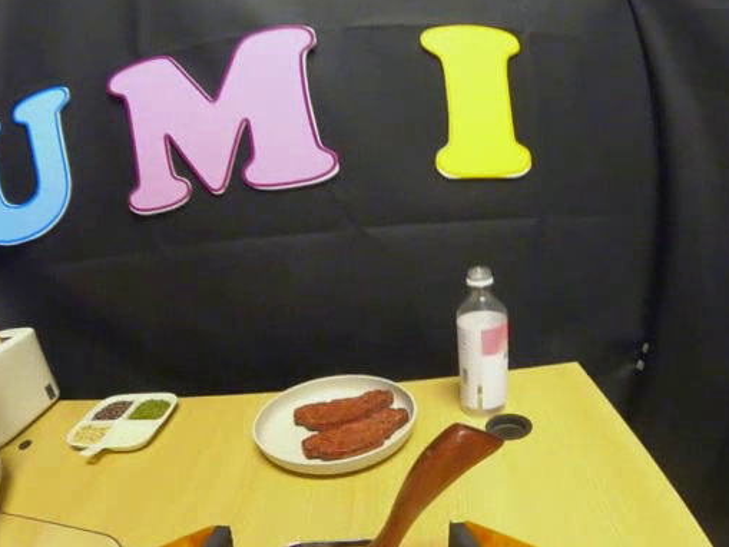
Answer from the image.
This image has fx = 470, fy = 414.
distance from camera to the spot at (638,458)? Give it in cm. 37.1 centimeters
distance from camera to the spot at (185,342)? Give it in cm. 75.4 centimeters
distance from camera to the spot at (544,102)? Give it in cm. 66.7 centimeters
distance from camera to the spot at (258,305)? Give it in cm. 74.0 centimeters
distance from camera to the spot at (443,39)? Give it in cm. 64.3 centimeters
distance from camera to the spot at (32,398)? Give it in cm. 62.0 centimeters
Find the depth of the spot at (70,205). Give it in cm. 69.1 centimeters
